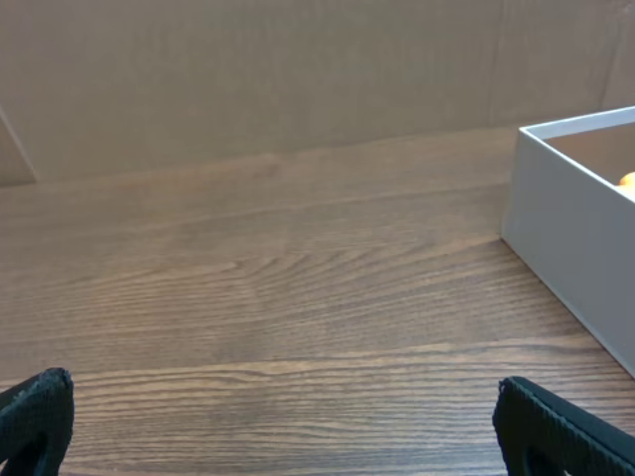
1. Point (x=340, y=333) and point (x=244, y=93): which is further from the camera?
point (x=244, y=93)
2. Point (x=614, y=202) and point (x=585, y=245): distance in inches? Number only.
1.6
3. how far is point (x=244, y=93) from point (x=413, y=169) in real life
Report lengths in inches. Number only.
9.4
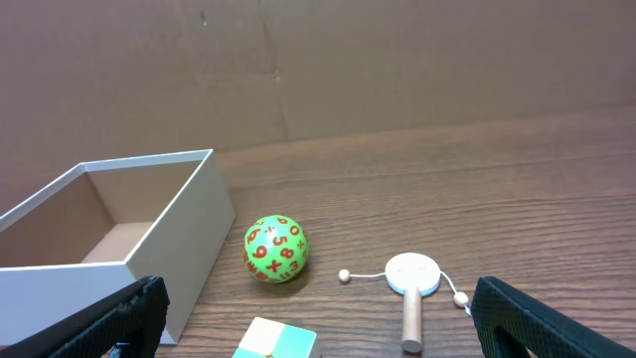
4. Point (x=220, y=310) and point (x=98, y=137): which is further from the camera?
point (x=98, y=137)
5. Point (x=70, y=20) and point (x=42, y=24): distance in inches? Number only.
2.0
6. how far is point (x=220, y=310) from point (x=81, y=235) in real life
Report lengths in inches. Number only.
8.8
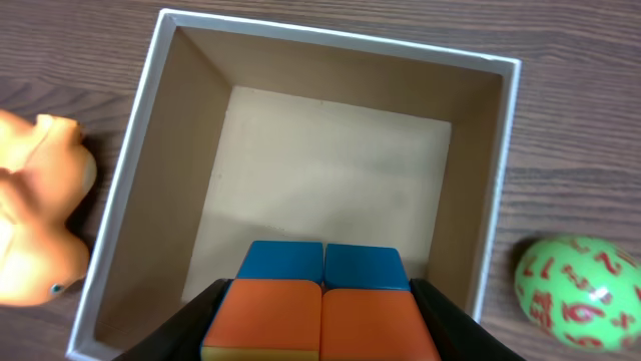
7. Point (x=565, y=240) and point (x=371, y=233): which is further from the camera?
point (x=371, y=233)
8. Point (x=614, y=148) and point (x=569, y=68): distance in inches? Number only.
2.7
9. how far is point (x=565, y=240) from point (x=197, y=20) in real life
Report lengths in inches. Number only.
9.7
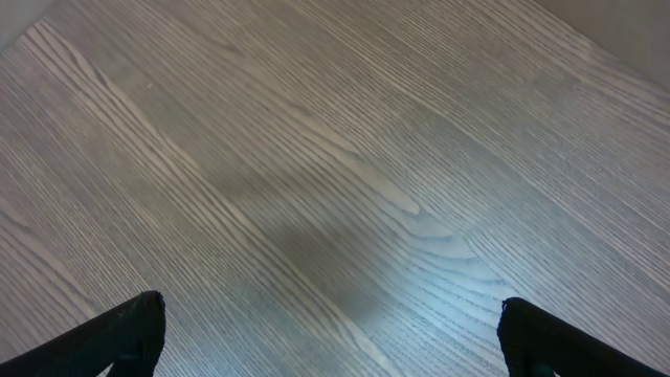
10. Point (x=53, y=54) and point (x=133, y=242): distance in inches? Number only.
9.5
11. how far is point (x=623, y=39) from point (x=63, y=218) in real life
Report lengths in inches. Number only.
22.9
